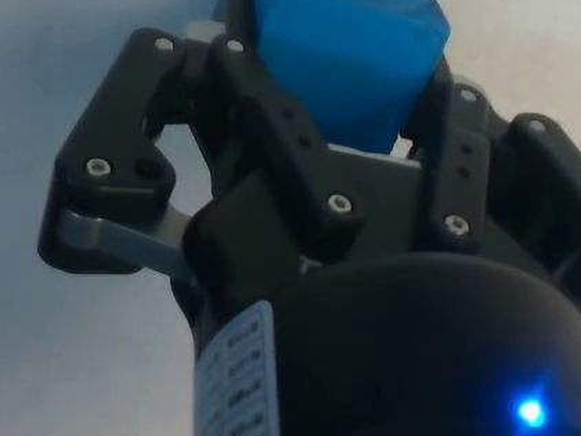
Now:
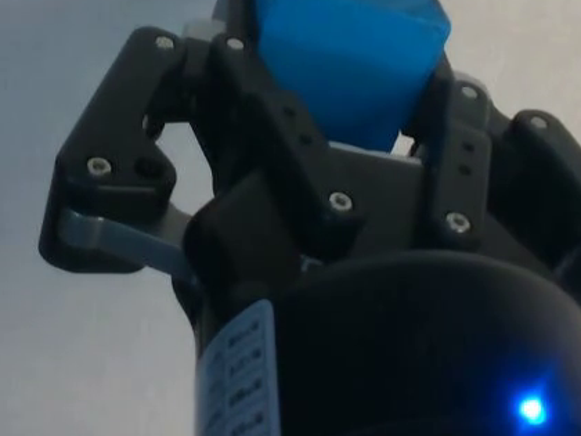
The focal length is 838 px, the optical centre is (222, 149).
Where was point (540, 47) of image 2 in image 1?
out of view
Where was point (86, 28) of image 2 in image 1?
hidden
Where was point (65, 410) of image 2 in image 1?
out of view
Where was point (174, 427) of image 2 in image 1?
out of view
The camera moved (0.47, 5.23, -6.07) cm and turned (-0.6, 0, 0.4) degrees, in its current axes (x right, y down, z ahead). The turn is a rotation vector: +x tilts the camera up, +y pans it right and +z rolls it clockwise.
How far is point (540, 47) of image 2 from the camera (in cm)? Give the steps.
Match in image 1: out of view, so can't triangulate
Estimated depth ≈ 37.2 cm
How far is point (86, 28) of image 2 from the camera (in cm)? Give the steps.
Match in image 1: hidden, so can't triangulate
Estimated depth ≈ 36.0 cm
